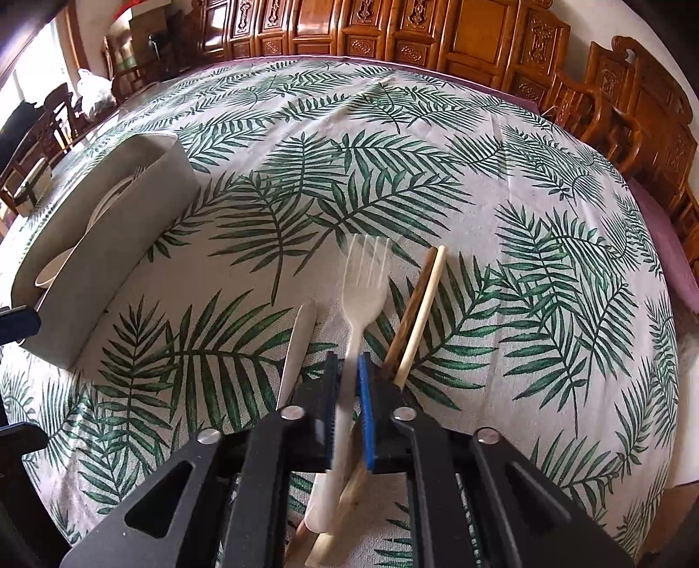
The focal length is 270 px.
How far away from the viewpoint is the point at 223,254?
162 millimetres

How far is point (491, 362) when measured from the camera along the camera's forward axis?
12.9 cm

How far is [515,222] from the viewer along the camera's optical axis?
0.586 ft

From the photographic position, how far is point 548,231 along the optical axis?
17.7cm

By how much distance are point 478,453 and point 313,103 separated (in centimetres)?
36.7

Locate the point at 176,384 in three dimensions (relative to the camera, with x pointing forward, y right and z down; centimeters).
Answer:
(12.1, -9.5, 4.9)

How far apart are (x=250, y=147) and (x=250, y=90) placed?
8.68 inches

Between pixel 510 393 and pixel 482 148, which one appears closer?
pixel 510 393

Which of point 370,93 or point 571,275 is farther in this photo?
point 370,93

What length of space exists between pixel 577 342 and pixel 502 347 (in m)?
0.069

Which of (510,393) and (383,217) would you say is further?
(383,217)

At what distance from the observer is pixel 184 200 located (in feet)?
0.587

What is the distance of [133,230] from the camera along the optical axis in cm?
14.4

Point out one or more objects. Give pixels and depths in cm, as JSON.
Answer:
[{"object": "metal spoon", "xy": [297, 349], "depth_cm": 13.3}, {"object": "cream plastic fork", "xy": [362, 279], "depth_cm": 15.2}]

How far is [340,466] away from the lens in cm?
10.3

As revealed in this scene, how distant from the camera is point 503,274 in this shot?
0.511 ft

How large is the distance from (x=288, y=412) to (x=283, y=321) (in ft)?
0.221

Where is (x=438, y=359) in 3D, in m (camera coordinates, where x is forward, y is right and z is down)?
(0.131, 0.047, 0.033)
